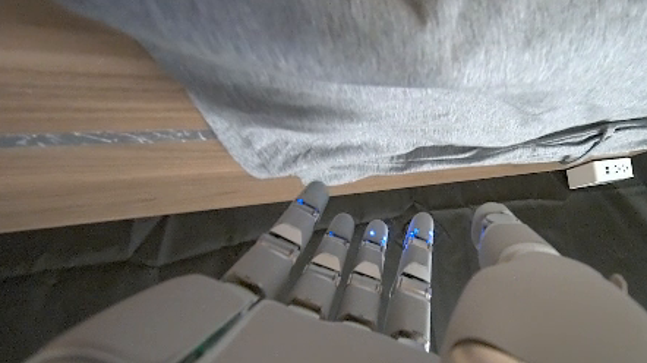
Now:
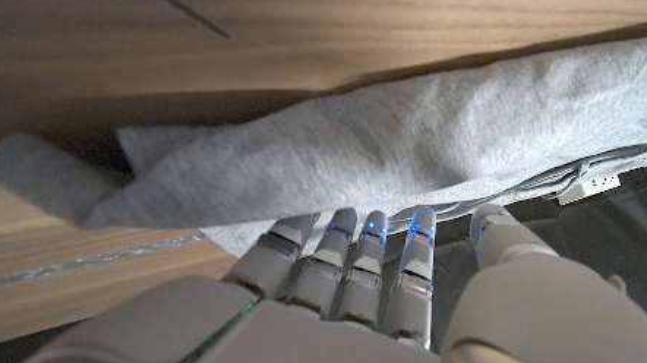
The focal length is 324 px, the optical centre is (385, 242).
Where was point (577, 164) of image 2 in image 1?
[603, 127]
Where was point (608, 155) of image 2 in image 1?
[636, 123]
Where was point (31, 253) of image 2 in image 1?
[25, 108]
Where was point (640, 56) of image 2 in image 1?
out of view
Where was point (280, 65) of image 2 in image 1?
out of view
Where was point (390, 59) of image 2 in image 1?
out of view
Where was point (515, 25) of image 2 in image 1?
out of view
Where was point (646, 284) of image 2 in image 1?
[642, 280]
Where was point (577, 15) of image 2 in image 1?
out of view
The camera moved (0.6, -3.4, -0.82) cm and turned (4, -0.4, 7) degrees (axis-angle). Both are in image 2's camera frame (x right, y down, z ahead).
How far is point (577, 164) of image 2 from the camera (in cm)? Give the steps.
Match in image 1: (603, 127)
Lens distortion: small, but non-square pixels can throw off triangulation
Estimated depth ≈ 32.4 cm
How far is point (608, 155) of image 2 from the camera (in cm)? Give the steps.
Match in image 1: (636, 123)
Lens distortion: small, but non-square pixels can throw off triangulation
Estimated depth ≈ 33.6 cm
